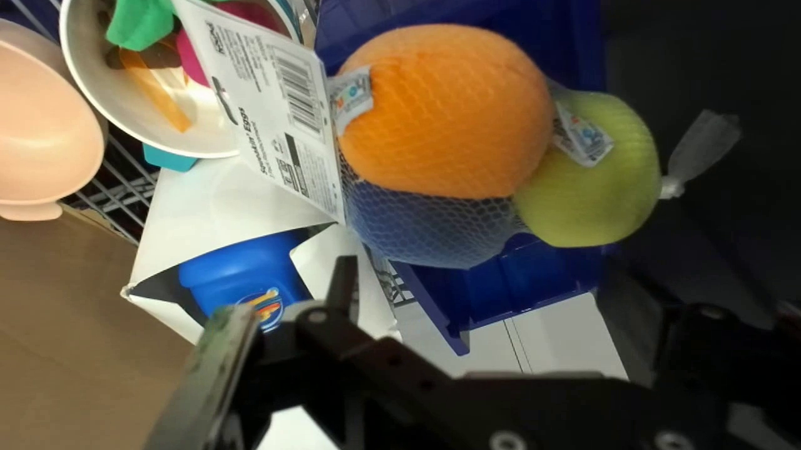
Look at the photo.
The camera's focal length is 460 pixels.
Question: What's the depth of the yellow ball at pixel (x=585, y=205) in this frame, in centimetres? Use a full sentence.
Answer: The yellow ball at pixel (x=585, y=205) sits 17 centimetres from the camera.

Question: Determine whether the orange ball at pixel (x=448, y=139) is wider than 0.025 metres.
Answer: Yes

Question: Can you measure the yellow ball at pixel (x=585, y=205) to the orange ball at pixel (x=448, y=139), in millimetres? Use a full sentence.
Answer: A string stretched from the yellow ball at pixel (x=585, y=205) to the orange ball at pixel (x=448, y=139) would measure 60 millimetres.

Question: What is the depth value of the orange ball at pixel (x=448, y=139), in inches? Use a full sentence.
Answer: The camera is separated from the orange ball at pixel (x=448, y=139) by 6 inches.

